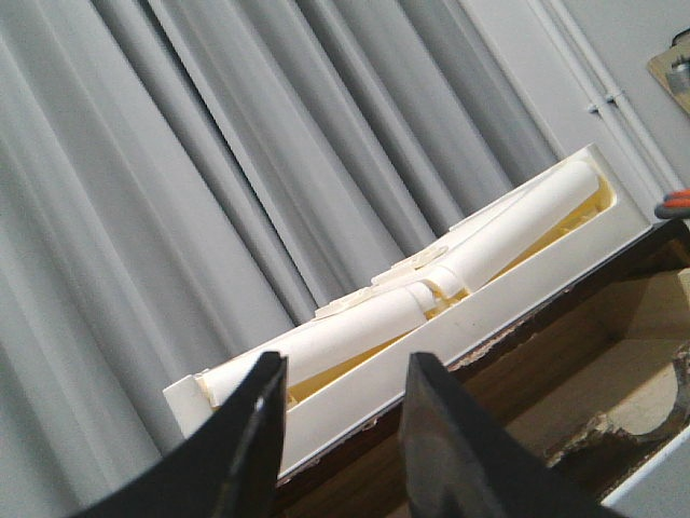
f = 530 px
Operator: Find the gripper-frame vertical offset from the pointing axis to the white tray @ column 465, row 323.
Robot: 89 mm down
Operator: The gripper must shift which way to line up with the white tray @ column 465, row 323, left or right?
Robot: Right
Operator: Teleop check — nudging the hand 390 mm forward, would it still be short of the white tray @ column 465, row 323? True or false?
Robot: False
